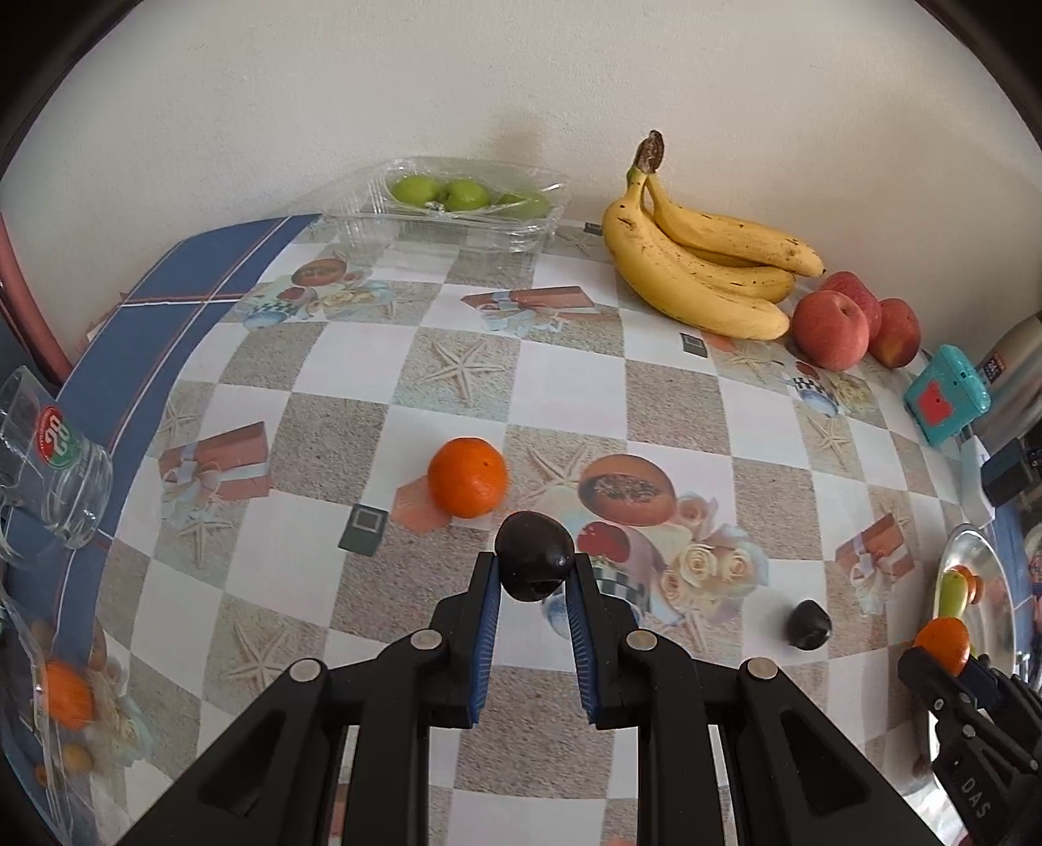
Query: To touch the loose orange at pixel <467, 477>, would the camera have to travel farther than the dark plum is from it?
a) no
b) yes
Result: b)
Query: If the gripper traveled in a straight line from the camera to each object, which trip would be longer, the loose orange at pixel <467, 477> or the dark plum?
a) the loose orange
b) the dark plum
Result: a)
